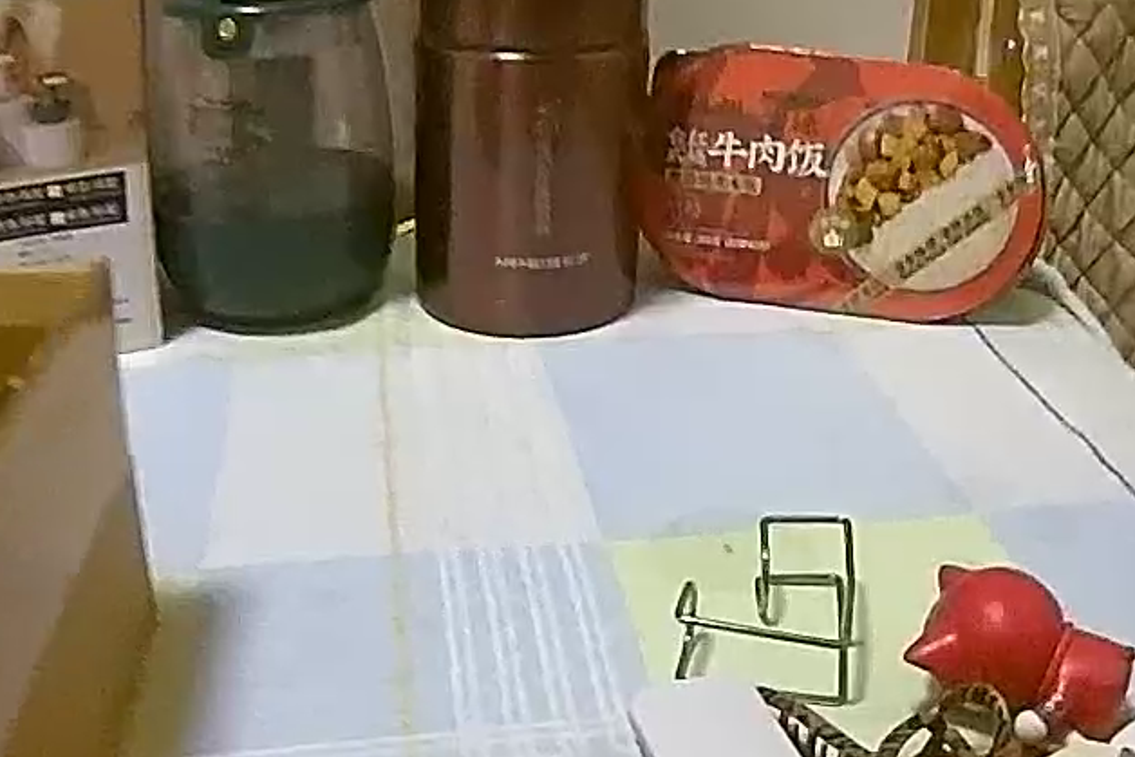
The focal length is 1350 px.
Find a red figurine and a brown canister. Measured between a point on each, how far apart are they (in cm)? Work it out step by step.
Red figurine: at (1013, 649), depth ~ 39.9 cm
Brown canister: at (534, 134), depth ~ 59.5 cm
Offset across the image ~ 27.9 cm
Depth offset = 59.5 - 39.9 = 19.6 cm
Total distance = sqrt(offset across the image**2 + depth offset**2) = sqrt(27.9**2 + 19.6**2) = 34.1 cm
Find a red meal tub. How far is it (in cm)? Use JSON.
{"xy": [841, 188], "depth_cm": 66.6}
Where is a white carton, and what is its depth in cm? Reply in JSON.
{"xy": [0, 134], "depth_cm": 50.8}
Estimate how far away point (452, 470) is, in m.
0.52
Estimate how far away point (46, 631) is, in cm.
30.2
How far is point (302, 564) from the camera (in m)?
0.46
